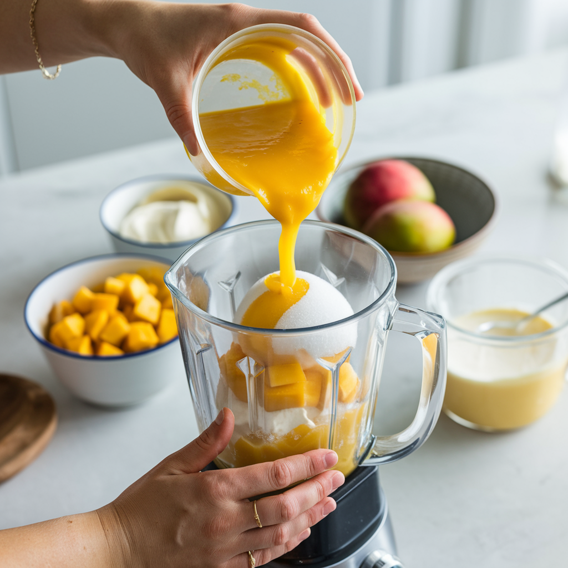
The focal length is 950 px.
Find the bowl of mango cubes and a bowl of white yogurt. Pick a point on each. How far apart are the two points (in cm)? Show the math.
Bowl of mango cubes: at (108, 328), depth ≈ 78.5 cm
Bowl of white yogurt: at (164, 214), depth ≈ 95.7 cm
Difference across the image ≈ 10.9 cm
Depth difference = 95.7 - 78.5 = 17.2 cm
Straight-line distance = sqrt(difference across the image^2 + depth difference^2) = sqrt(10.9^2 + 17.2^2) = 20.4 cm
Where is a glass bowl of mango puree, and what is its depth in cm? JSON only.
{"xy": [271, 114], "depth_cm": 64.1}
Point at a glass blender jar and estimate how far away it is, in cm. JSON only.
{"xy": [303, 353], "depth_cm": 58.1}
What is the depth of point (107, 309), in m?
0.807
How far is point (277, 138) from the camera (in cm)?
63.4
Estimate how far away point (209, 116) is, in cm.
63.0
